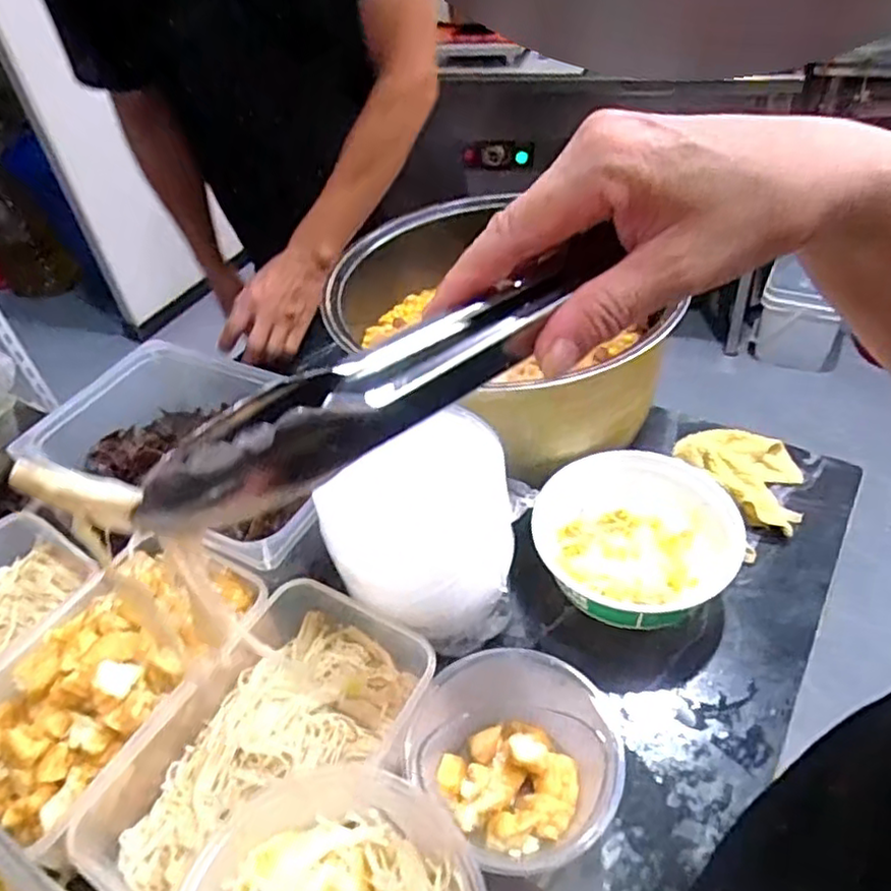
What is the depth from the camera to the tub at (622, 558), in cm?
61.4
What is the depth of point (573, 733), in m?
0.455
